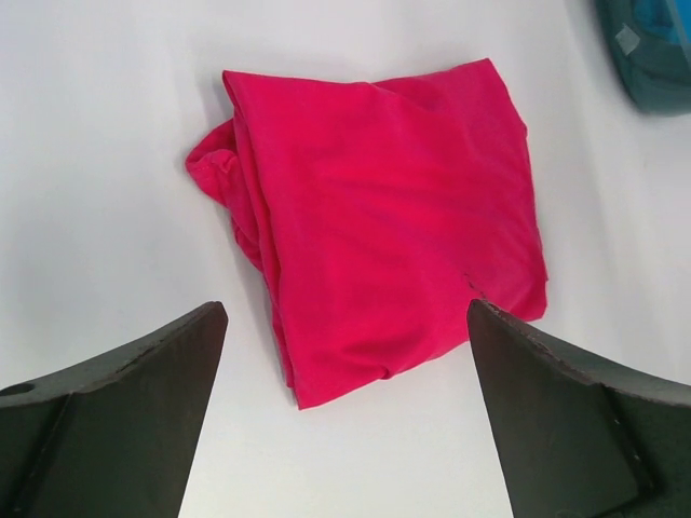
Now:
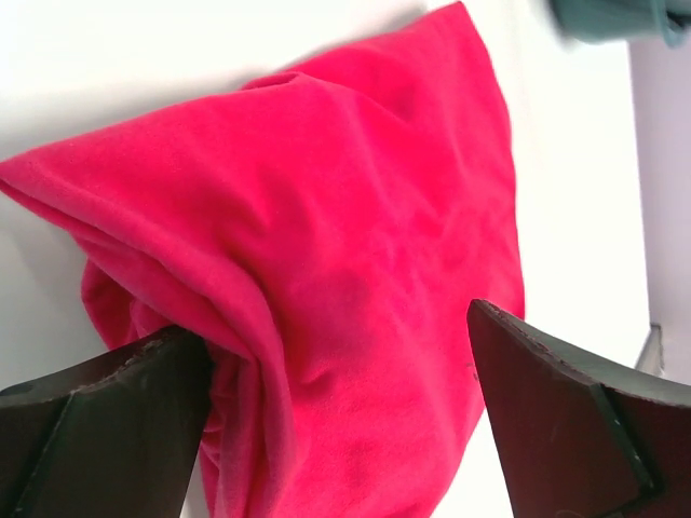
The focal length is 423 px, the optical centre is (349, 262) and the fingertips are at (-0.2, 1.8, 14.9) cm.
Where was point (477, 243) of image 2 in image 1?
[489, 207]
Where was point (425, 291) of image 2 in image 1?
[437, 222]
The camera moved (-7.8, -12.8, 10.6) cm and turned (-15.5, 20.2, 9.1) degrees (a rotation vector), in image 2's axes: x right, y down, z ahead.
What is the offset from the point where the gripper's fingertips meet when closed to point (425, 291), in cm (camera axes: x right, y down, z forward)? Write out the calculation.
Match in image 1: (437, 222)
Lens distortion: small
Without the rotation = (437, 222) rotated by (15.5, -20.2, -9.1) degrees = (269, 98)
Parallax in y = 98 - 291 = -193 px
Pixels from centre = 98 - 262 = -164 px
Depth = (focal length * move down - pixels from centre * move ahead) / parallax = (423 * (-12.8) - (-164) * 10.6) / (-193) = (-5414.4 - (-1738.4)) / (-193) = -3676 / (-193) = 19.0 cm
Right of the camera = (x - centre x) * depth / focal length = (425 - 349) * 19.0 / 423 = 3.4 cm
Down from the camera = (y - centre y) * depth / focal length = (291 - 262) * 19.0 / 423 = 1.3 cm
From the fingertips = (right, down, depth) - fingertips = (3.4, 1.3, 19.0) - (-0.2, 1.8, 14.9) = (3.6, -0.5, 4.1) cm
Would closing now pinch that exact spot? no
